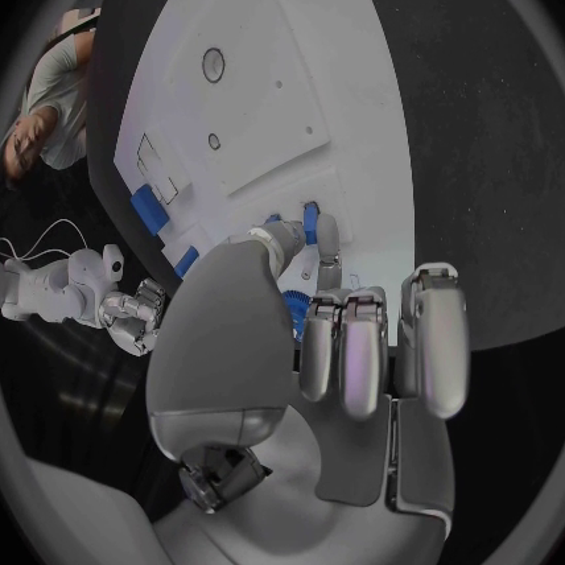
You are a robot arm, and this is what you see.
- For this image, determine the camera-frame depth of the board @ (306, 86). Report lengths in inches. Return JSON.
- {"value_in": 3.3}
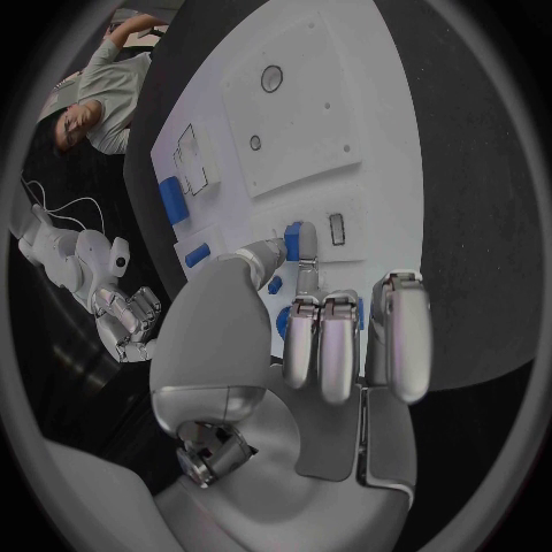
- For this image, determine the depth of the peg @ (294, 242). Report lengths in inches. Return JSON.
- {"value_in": 5.3}
